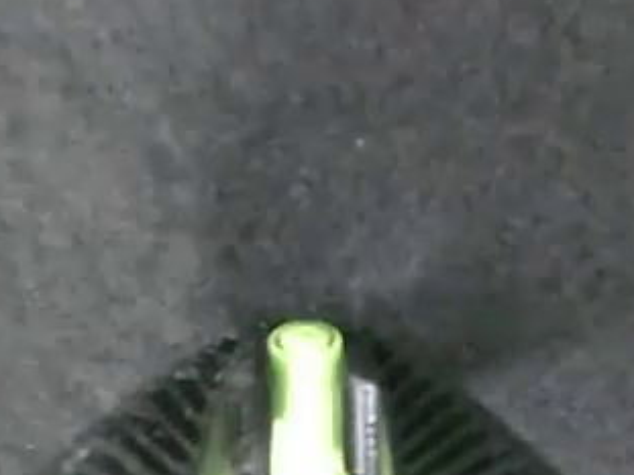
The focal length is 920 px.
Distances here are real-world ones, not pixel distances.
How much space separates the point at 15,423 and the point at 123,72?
0.184 feet

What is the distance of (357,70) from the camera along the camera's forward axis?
99mm

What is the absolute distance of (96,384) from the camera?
12.5 centimetres

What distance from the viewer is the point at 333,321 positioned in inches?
4.55

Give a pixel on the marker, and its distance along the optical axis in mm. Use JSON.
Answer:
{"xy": [308, 459], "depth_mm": 120}

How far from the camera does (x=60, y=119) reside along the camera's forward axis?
4.14 inches

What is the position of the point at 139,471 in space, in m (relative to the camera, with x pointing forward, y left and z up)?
(0.099, 0.019, -0.025)

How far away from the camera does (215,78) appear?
10.1 cm

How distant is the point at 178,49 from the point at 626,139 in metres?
0.05

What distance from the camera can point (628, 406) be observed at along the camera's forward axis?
11.9 cm

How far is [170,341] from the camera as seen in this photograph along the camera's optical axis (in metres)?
0.12

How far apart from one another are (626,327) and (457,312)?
0.02 meters

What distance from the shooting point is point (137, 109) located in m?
0.10

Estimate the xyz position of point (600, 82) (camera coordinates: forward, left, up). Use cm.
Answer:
(9.7, -3.0, 1.6)

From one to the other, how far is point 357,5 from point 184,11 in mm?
18
